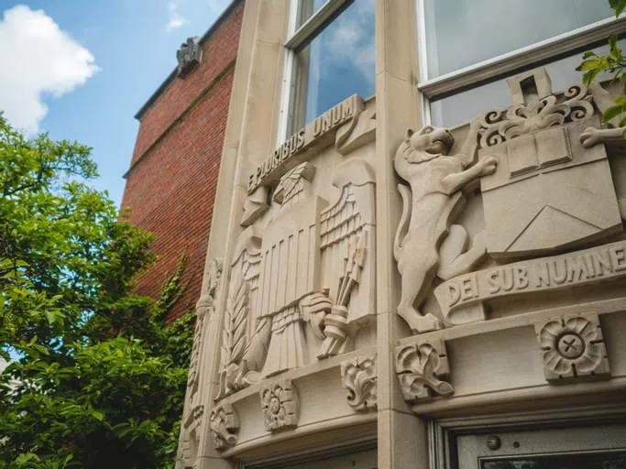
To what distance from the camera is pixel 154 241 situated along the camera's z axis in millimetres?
9430

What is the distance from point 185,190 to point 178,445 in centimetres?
517

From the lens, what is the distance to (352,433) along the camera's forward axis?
12.8 ft

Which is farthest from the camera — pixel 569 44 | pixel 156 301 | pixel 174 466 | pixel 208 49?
pixel 208 49

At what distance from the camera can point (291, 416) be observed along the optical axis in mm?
3988

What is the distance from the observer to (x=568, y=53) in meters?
4.33

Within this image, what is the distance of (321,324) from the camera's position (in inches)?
159

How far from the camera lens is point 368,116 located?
4660mm

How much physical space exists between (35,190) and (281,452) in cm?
563

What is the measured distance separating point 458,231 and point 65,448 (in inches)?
237

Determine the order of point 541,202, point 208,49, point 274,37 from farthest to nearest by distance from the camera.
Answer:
point 208,49
point 274,37
point 541,202

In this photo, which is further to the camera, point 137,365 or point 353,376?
point 137,365

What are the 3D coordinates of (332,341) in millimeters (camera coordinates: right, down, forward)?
(123, 683, 3912)

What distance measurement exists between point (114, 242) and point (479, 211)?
20.5 ft

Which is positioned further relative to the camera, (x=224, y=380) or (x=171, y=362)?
(x=171, y=362)

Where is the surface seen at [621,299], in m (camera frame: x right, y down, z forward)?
(1.46, 0.31, 2.90)

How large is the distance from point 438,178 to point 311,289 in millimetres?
1169

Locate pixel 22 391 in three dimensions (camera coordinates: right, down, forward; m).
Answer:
(-3.11, 1.68, 6.55)

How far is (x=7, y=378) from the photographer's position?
17.6 feet

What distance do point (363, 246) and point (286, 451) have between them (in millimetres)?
1618

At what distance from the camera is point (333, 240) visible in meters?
4.36

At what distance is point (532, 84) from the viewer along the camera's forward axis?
392 cm

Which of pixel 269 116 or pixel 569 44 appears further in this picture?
pixel 269 116
